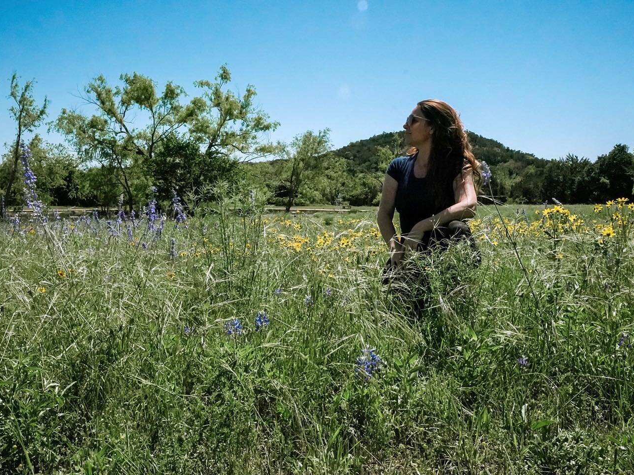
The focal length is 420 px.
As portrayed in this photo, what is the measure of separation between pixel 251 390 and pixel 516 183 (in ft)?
232

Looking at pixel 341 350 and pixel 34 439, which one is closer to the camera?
pixel 34 439

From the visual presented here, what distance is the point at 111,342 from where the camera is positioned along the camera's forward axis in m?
2.24

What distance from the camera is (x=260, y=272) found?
322 cm

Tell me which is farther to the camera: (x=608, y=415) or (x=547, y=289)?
(x=547, y=289)

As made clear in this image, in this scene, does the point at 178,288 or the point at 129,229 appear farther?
the point at 129,229

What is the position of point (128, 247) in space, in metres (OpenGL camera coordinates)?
(-1.82, -0.09, -4.02)

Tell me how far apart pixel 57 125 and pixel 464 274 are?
37.2 meters

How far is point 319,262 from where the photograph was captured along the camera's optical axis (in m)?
2.95

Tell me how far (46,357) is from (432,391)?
192cm

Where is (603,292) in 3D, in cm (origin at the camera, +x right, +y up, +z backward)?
(193, -37, -282)

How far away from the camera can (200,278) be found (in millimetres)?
2943

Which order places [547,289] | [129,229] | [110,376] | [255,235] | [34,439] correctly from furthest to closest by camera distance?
[129,229], [255,235], [547,289], [110,376], [34,439]

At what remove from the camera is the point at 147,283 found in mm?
2862

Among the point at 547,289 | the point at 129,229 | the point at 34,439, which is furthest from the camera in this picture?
the point at 129,229

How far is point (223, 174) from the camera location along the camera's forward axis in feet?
84.3

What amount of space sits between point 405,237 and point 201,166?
2397cm

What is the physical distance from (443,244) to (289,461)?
6.94ft

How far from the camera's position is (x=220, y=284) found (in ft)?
10.1

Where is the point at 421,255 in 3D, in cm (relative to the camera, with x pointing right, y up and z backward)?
(76, -13, -305)

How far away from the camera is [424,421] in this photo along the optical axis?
1.96 metres

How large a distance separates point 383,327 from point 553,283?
1087 mm

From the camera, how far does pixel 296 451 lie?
70.8 inches
